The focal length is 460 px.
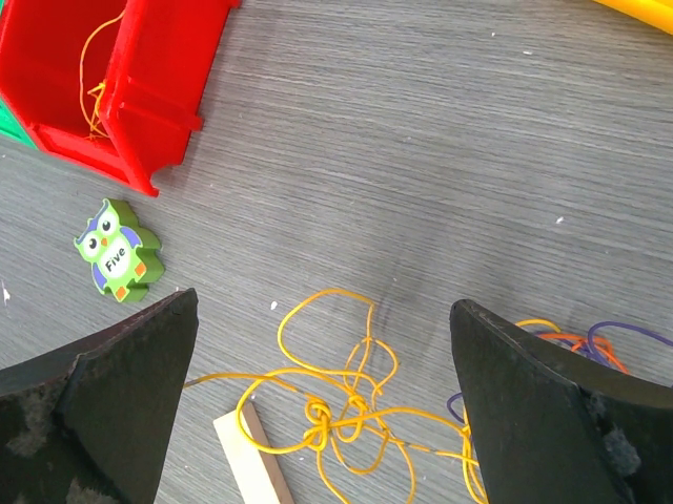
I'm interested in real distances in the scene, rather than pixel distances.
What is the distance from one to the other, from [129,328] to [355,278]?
6.98 inches

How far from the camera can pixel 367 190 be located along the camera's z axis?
273mm

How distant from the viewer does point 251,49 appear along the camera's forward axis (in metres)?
0.310

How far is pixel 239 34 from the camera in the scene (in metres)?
0.314

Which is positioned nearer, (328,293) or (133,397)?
(133,397)

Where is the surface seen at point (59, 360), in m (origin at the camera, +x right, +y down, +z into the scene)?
(-0.055, 0.021, 0.088)

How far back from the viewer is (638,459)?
6.0 centimetres

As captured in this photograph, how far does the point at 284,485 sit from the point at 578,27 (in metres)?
0.309

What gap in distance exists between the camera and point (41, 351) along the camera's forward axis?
0.380 m

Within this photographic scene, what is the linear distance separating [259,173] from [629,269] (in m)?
0.219

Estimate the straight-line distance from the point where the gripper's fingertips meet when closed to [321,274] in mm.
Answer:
133

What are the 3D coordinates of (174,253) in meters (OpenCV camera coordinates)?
(-0.118, 0.001, 0.328)

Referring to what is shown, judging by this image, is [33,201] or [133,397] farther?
[33,201]

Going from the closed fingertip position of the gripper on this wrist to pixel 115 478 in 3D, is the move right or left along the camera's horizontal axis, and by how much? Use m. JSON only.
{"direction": "left", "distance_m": 0.042}

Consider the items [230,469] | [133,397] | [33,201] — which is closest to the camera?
[133,397]

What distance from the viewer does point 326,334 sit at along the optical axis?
27.9cm

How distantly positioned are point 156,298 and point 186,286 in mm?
30

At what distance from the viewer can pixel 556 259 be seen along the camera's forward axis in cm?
23.2

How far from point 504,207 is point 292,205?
127 mm

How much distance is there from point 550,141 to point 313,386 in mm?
194

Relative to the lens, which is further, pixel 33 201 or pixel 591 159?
pixel 33 201

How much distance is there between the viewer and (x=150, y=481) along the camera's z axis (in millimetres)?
113

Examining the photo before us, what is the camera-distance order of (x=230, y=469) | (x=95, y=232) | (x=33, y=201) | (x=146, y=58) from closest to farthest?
1. (x=146, y=58)
2. (x=230, y=469)
3. (x=95, y=232)
4. (x=33, y=201)

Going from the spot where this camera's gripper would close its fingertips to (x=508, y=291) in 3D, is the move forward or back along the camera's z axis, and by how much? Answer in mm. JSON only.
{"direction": "forward", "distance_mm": 91}

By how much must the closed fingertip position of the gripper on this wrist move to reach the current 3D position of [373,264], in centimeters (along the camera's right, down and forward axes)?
(2.7, -1.0, 12.0)

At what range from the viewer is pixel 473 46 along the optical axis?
25.2 centimetres

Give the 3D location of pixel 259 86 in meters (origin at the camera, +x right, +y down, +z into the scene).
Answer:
(-0.052, -0.112, 0.306)
